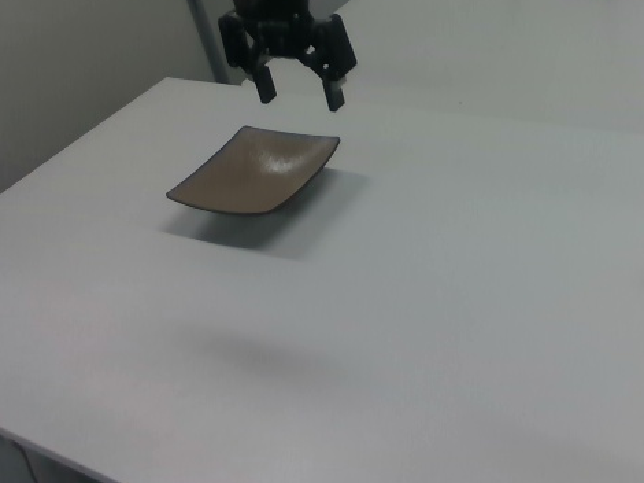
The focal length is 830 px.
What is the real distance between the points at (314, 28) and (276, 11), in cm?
4.2
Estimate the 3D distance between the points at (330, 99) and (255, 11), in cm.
12.0
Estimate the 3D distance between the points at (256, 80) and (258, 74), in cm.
0.6
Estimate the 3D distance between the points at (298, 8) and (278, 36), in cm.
3.7
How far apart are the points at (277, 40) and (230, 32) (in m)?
0.067
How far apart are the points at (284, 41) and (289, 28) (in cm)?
1.5
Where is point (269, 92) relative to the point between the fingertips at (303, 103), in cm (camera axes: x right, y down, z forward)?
-4.1, -1.3, 1.5
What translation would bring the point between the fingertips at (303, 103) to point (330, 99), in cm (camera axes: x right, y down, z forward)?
3.5, -0.2, -3.9
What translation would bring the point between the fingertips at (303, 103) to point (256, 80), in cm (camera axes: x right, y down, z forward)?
-5.0, -2.5, -0.4
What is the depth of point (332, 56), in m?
0.836
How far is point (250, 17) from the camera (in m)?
0.821
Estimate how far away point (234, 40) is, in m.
0.890
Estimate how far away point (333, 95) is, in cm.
87.3
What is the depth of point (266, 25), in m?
0.854
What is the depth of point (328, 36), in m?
0.823
